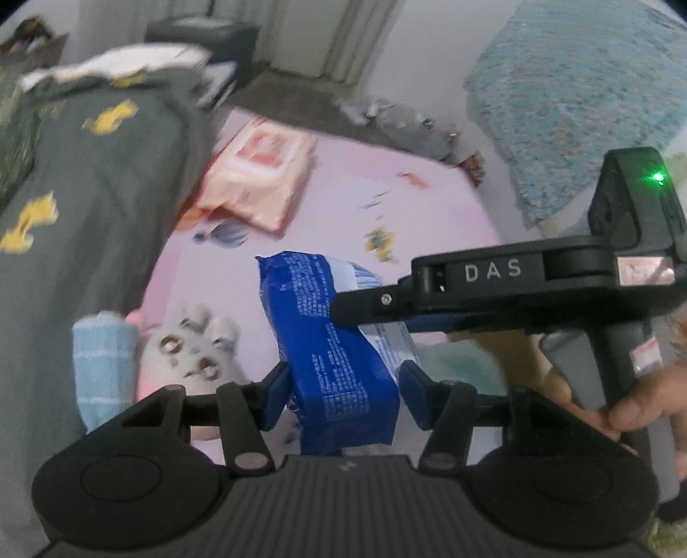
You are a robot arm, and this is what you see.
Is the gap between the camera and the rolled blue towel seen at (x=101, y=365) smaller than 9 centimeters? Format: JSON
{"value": false}
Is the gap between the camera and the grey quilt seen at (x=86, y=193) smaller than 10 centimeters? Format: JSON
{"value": false}
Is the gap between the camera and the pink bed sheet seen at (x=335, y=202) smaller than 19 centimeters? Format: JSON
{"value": false}
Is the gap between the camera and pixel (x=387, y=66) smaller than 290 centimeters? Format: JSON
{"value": true}
